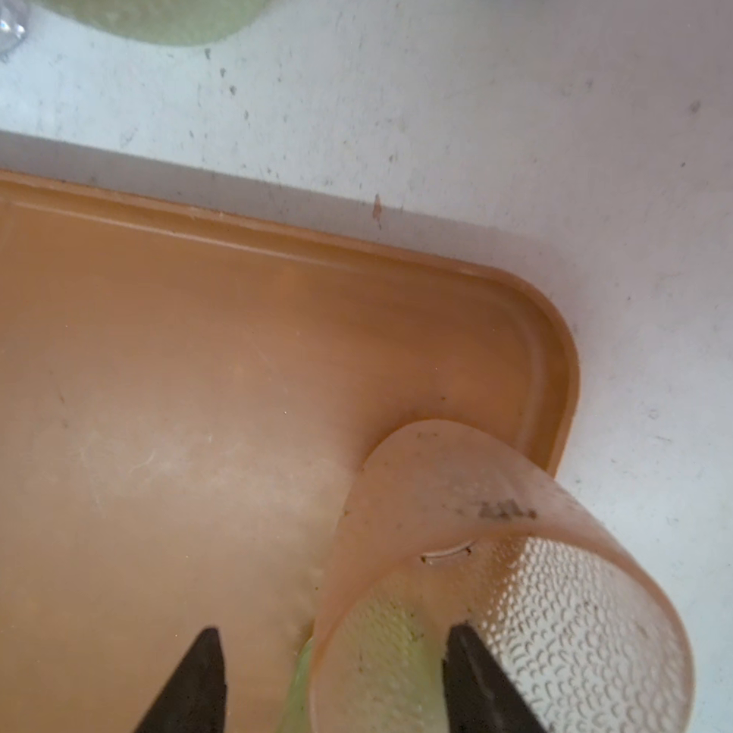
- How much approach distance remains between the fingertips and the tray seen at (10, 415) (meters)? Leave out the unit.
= 0.089
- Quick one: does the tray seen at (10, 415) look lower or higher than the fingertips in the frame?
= higher
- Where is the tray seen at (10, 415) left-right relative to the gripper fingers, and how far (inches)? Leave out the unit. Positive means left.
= +4.2
